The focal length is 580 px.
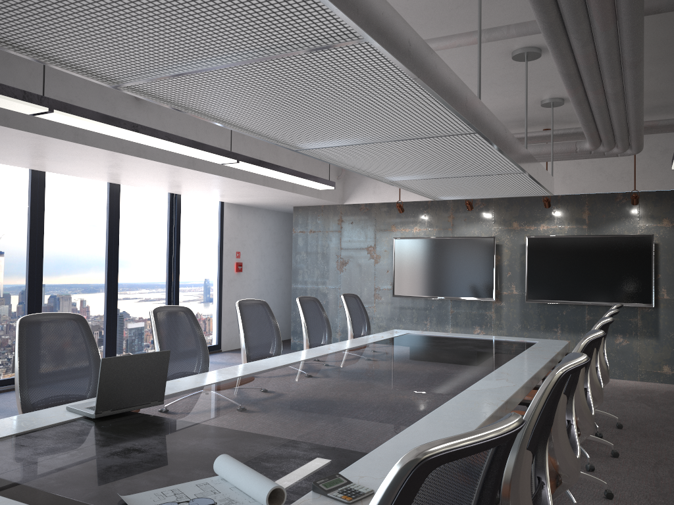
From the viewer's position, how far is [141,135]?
14.8ft

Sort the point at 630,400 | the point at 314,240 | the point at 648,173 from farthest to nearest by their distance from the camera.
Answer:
the point at 314,240
the point at 648,173
the point at 630,400

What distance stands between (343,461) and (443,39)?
334cm

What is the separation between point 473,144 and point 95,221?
562 cm

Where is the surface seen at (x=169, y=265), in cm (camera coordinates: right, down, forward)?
(-257, 20, 897)

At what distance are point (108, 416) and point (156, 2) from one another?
5.97 feet

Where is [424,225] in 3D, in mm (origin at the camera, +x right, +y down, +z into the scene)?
(1379, -422, 9232)

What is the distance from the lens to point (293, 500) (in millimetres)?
1757

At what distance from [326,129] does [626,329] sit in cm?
605

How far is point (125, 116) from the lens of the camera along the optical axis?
5740mm

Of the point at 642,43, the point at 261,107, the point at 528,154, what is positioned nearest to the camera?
the point at 261,107

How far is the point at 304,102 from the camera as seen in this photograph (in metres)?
3.06

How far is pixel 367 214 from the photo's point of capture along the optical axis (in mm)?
9693

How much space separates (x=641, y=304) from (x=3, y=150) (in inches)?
302

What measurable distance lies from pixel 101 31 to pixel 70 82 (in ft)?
11.3

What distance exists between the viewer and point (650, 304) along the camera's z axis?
762cm

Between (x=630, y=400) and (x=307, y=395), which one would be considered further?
(x=630, y=400)

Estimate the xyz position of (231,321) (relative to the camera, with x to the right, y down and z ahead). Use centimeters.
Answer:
(-185, 120, 1019)

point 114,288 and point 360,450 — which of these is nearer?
point 360,450

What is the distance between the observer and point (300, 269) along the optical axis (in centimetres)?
1026

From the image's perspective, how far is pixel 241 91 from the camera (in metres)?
2.89

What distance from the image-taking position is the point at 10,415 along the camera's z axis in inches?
220
